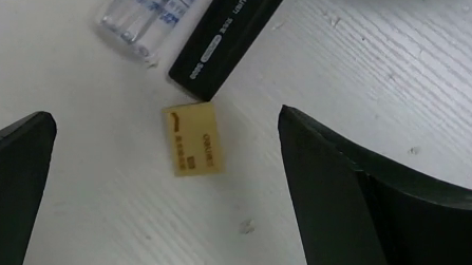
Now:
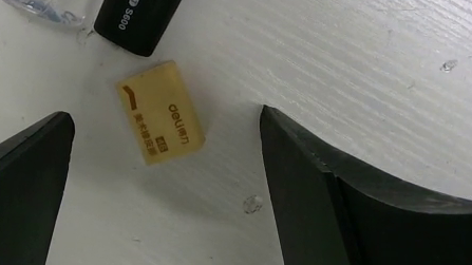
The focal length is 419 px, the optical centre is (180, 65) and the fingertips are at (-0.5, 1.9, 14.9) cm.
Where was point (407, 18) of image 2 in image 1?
[390, 109]
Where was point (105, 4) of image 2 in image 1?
[180, 55]
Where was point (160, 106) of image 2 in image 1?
[197, 134]
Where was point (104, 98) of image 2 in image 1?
[153, 118]
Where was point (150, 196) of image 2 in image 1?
[169, 203]
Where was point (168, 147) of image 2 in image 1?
[195, 166]
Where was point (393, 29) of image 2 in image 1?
[379, 114]
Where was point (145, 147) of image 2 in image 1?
[177, 162]
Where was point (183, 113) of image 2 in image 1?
[213, 142]
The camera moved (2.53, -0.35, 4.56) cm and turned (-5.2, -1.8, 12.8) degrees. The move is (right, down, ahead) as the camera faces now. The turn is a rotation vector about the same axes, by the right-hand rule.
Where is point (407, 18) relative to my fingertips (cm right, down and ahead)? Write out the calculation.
In image 1: (390, 109)
Lens distortion: small
With the camera's turn undone = (390, 109) rotated by (5.2, 1.8, -12.8) degrees = (407, 22)
Disparity in y = 22 - 18 = 4 px, too small to triangulate
Estimated depth ≈ 13.8 cm
Right of the camera = (x - centre x) · depth / focal length = (407 - 180) · 13.8 / 419 = 7.5 cm
Down from the camera = (y - centre y) · depth / focal length = (18 - 65) · 13.8 / 419 = -1.5 cm
Offset = (right, down, depth) - fingertips = (7.5, -1.5, 13.8) - (-0.5, 1.9, 14.9) = (8.0, -3.4, -1.1) cm
Is that point where the fingertips would close? no
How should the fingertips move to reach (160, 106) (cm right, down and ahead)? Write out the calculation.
In image 1: (197, 134)
Lens distortion: small
With the camera's turn undone = (197, 134) rotated by (5.2, 1.8, -12.8) degrees = (220, 89)
Disparity in x = 220 - 160 = 60 px
Pixels from centre = 220 - 180 = 40 px
Depth = (focal length · move right - pixels from centre · move ahead) / disparity = (419 · 2.53 - 40 · 4.56) / 60 = (1060.07 - 182.4) / 60 = 877.67 / 60 = 14.6 cm
Right of the camera = (x - centre x) · depth / focal length = (160 - 180) · 14.6 / 419 = -0.7 cm
Down from the camera = (y - centre y) · depth / focal length = (106 - 65) · 14.6 / 419 = 1.4 cm
Offset = (right, down, depth) - fingertips = (-0.7, 1.4, 14.6) - (-0.5, 1.9, 14.9) = (-0.2, -0.5, -0.3) cm
Is that point where the fingertips would close? yes
